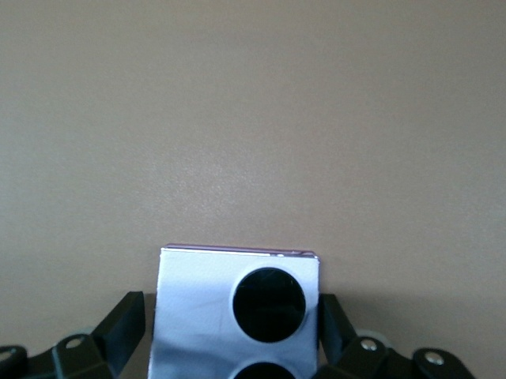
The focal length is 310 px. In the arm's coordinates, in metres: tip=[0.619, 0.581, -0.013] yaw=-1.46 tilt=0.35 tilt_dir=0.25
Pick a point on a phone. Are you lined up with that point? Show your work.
Phone: pixel (205, 301)
Where the gripper would land: (234, 301)
Offset right in the image ~ -0.011 m
Offset up in the image ~ 0.003 m
Image right, in the arm's axes = (cos(yaw), sin(yaw)) = (cos(-1.46), sin(-1.46)) = (0.111, -0.994)
Image up, in the arm's axes = (-sin(yaw), cos(yaw)) = (0.994, 0.111)
Move = offset right * image right + offset up * image up = -0.011 * (0.111, -0.994) + 0.003 * (0.994, 0.111) = (0.002, 0.011) m
Target = tip + move = (0.619, 0.581) + (0.002, 0.011) = (0.621, 0.592) m
Length of the move = sqrt(0.002**2 + 0.011**2) = 0.011 m
Lined up (within 0.02 m)? 0.011 < 0.02, so yes
